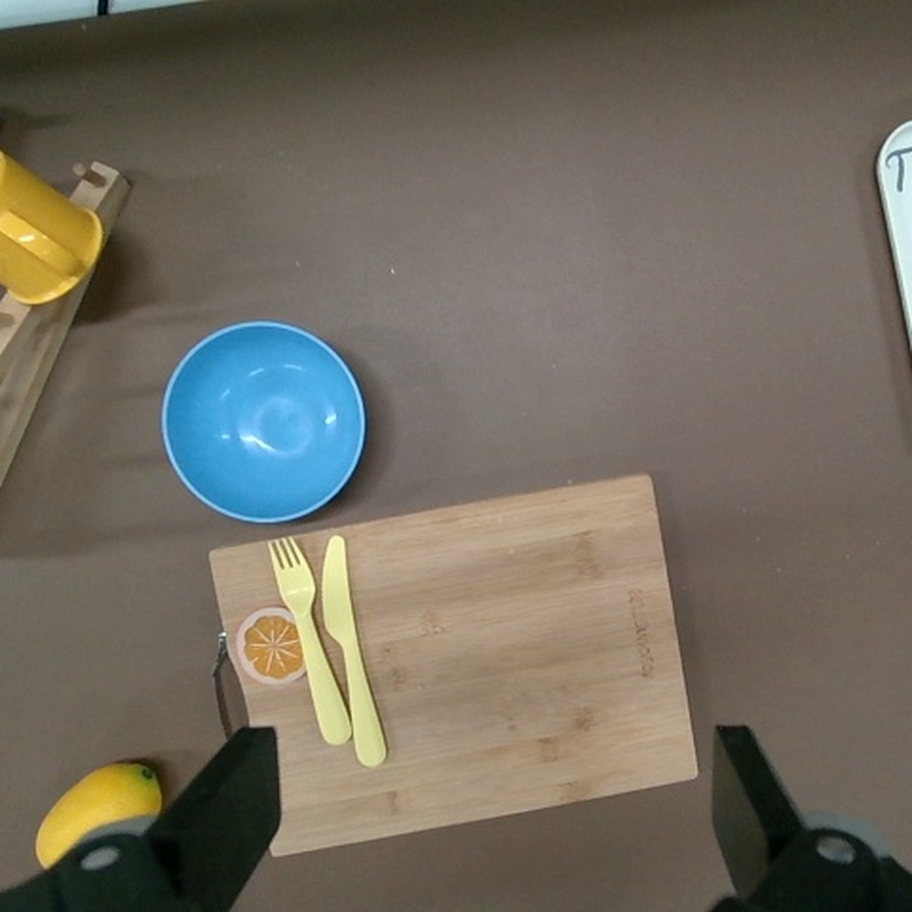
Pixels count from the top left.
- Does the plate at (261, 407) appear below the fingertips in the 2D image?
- no
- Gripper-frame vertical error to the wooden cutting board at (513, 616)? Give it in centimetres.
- down 8.4 cm
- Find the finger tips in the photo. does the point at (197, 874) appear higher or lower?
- lower
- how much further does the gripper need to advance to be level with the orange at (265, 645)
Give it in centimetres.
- about 36.3 cm
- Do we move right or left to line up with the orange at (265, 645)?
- left
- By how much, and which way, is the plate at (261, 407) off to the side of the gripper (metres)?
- left 0.194 m
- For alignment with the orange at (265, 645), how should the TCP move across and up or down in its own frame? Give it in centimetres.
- left 19.4 cm, down 10.2 cm
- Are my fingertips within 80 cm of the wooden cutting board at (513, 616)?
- yes
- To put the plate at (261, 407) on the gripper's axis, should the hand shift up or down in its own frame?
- up
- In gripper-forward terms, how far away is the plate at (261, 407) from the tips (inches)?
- about 14.7 in
